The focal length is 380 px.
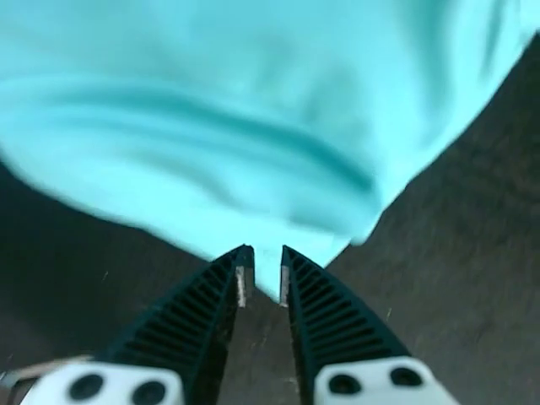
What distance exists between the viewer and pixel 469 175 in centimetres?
13.7

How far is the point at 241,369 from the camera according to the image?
0.666 feet

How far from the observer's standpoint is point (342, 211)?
14.6cm

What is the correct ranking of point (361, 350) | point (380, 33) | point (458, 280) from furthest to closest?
point (458, 280), point (380, 33), point (361, 350)

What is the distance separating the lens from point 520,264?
0.504 ft

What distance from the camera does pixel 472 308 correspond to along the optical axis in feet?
0.549

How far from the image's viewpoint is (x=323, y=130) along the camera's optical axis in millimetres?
133

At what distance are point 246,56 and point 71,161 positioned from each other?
0.080 meters

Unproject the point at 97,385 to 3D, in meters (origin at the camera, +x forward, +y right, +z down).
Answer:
(0.072, -0.034, 0.035)

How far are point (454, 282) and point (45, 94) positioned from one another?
0.569ft

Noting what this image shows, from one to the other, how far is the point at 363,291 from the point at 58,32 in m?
0.150

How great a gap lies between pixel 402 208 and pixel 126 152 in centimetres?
10.6

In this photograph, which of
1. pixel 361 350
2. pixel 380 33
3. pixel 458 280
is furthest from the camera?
pixel 458 280

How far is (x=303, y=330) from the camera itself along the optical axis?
0.300 ft

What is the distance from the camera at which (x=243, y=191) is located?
14.7 cm

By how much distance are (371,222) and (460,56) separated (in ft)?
0.210

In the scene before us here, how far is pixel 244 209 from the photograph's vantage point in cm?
15.1

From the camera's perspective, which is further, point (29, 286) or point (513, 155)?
point (29, 286)

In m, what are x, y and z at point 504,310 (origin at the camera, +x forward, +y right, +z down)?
(0.167, 0.098, 0.047)

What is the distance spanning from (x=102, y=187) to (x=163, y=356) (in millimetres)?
92

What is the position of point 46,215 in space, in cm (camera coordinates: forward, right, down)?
(16.2, -9.9, 0.5)

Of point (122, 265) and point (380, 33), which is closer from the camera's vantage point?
point (380, 33)
